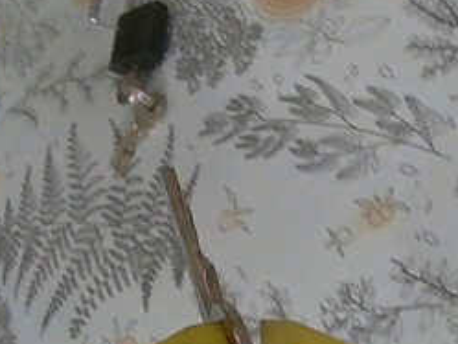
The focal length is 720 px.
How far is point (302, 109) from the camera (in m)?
0.268
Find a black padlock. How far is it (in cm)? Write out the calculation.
Position in the image: (142, 28)
Endpoints: (138, 6), (138, 74)
Size in pixels = 74 - 6 = 68 px
Actual size ≈ 3.2 cm
Distance = focal length × actual size / size in pixels = 720 × 3.2 / 68 = 33.9 cm
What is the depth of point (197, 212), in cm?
28.4
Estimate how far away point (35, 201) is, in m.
0.361
